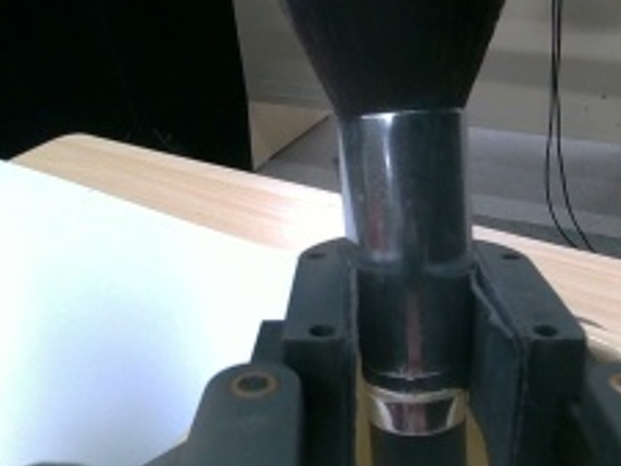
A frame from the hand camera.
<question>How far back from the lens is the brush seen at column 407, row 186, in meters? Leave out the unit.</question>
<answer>0.089</answer>
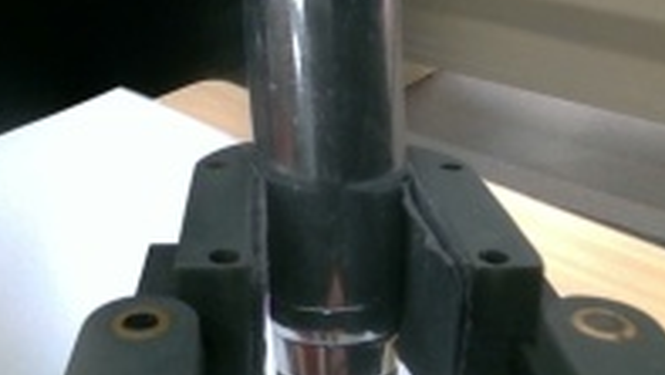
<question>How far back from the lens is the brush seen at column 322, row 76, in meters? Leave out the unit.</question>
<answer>0.074</answer>
